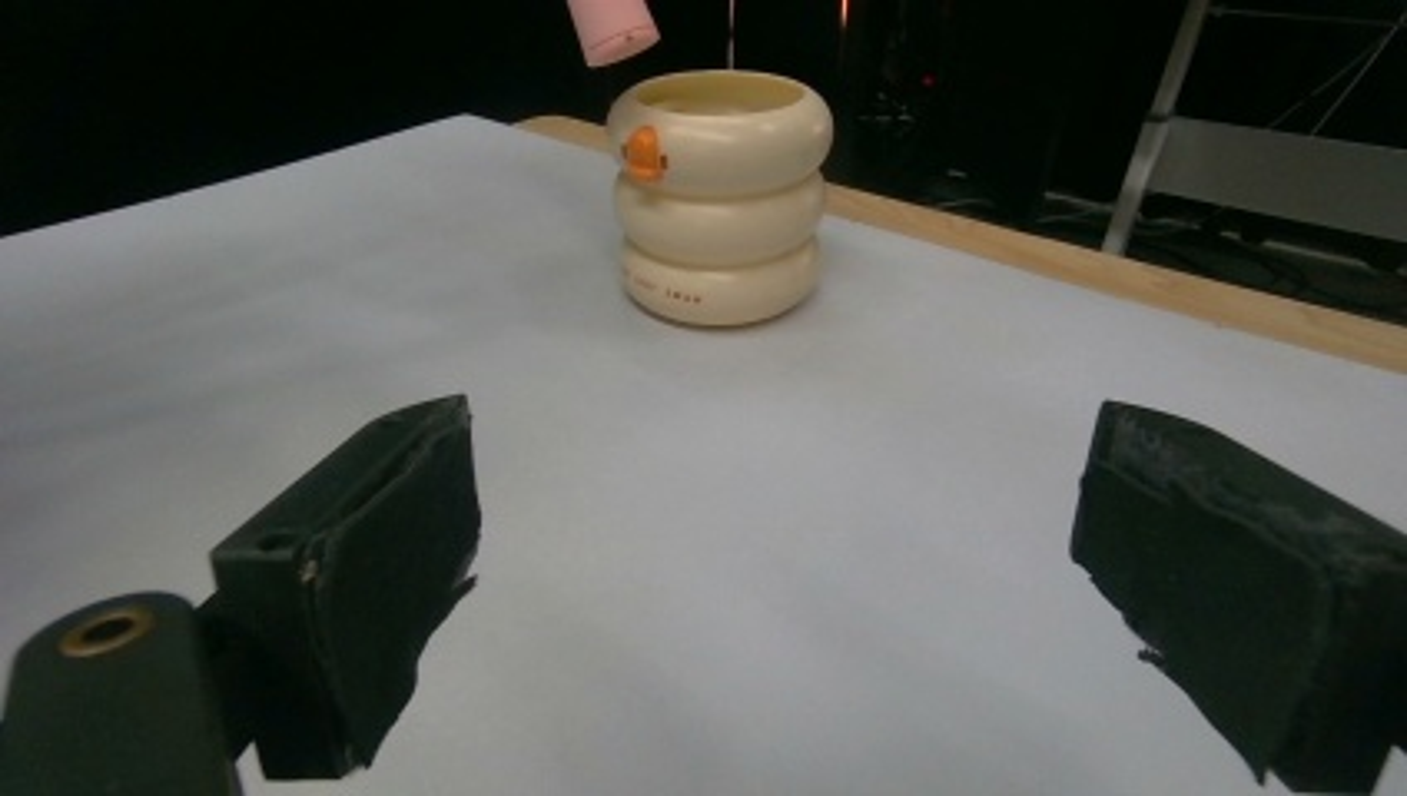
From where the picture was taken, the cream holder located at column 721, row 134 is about 29.0 cm away.
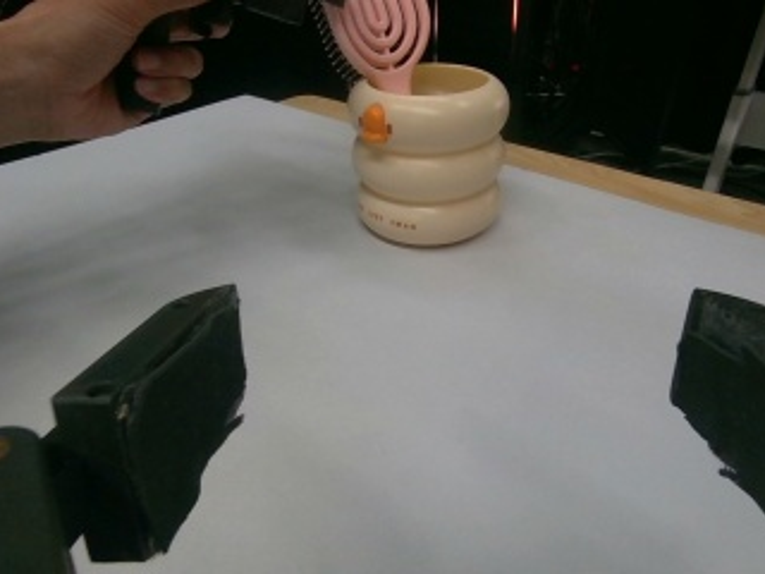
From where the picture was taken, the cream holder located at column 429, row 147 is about 30.2 cm away.
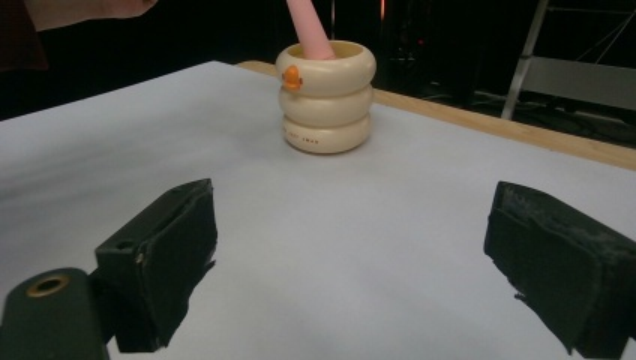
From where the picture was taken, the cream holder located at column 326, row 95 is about 30.9 cm away.
